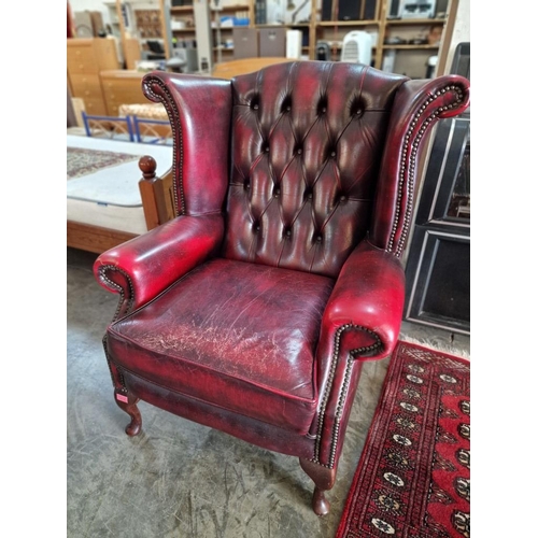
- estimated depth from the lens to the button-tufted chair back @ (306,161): 133 cm
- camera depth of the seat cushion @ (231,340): 104 cm
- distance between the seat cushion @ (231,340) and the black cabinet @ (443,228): 90 cm
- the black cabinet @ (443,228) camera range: 151 cm
